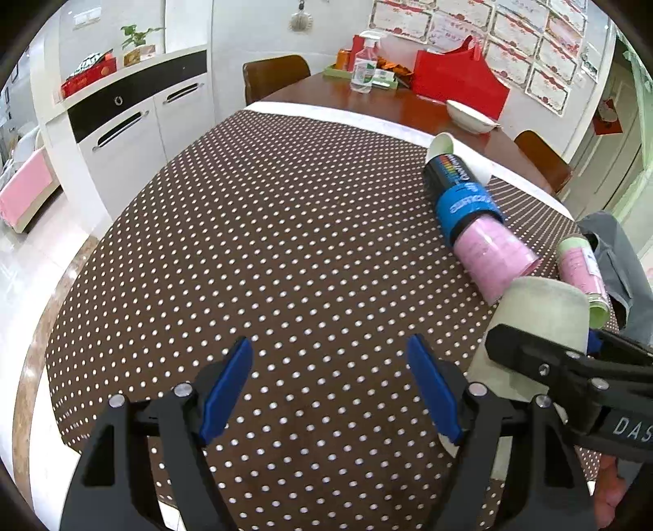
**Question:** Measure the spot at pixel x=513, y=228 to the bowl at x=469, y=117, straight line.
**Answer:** 45.4 cm

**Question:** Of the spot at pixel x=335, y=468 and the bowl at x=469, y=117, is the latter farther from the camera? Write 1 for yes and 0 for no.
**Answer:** 1

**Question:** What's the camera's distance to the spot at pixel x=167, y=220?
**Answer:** 22.1 cm

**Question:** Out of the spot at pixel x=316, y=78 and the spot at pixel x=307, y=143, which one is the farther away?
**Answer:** the spot at pixel x=316, y=78

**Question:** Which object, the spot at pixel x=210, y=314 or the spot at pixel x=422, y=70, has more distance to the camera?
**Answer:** the spot at pixel x=422, y=70

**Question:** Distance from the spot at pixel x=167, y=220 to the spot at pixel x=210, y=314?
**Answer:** 12.8 cm

